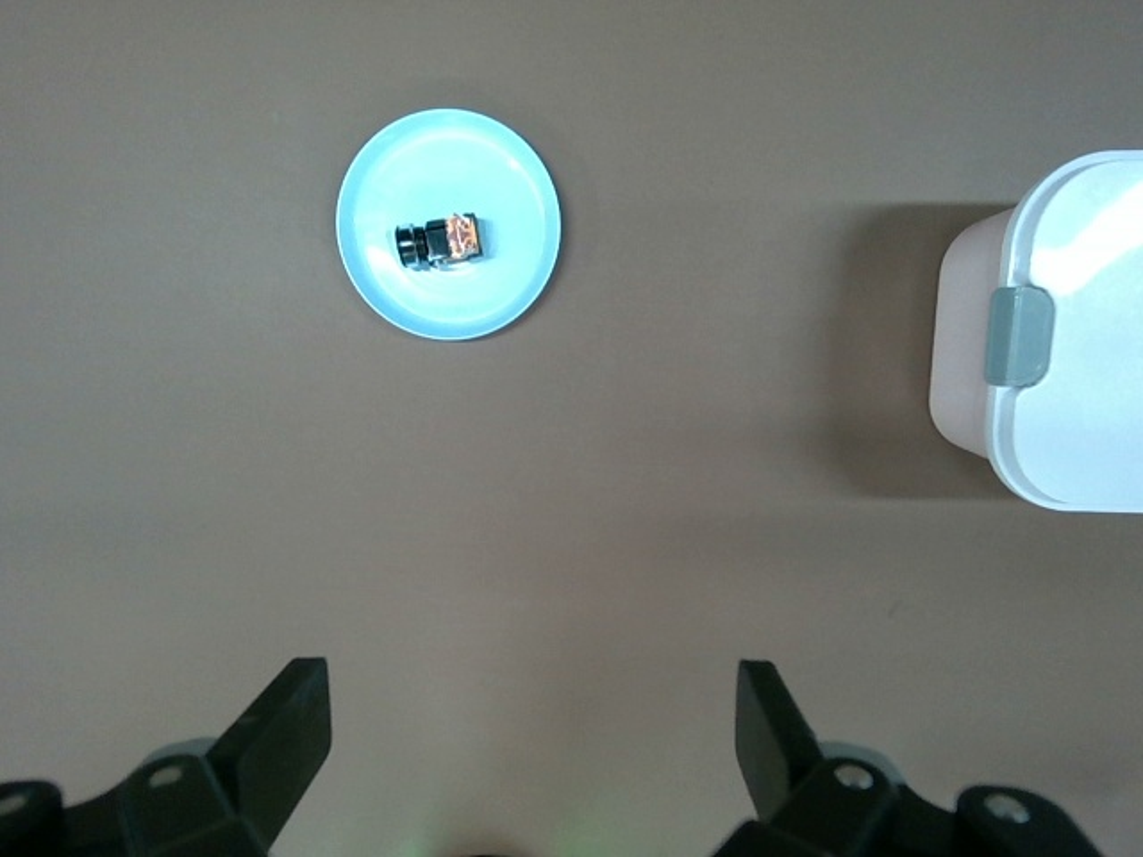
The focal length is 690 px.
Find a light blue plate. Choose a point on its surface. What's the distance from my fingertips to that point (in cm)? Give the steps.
Where the fingertips would meet: pixel (533, 697), depth ≈ 16.4 cm
Light blue plate: pixel (434, 165), depth ≈ 57.3 cm
Forward = object depth − fingertip depth = 57.3 − 16.4 = 40.9 cm
Right of the fingertips ≈ -10.8 cm
Down from the fingertips ≈ -28.7 cm
Distance = √(forward² + right² + down²) = √(40.9² + (-10.8)² + (-28.7)²) = 51.1 cm
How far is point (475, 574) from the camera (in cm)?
63.6
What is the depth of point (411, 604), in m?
0.641
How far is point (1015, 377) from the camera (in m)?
0.452
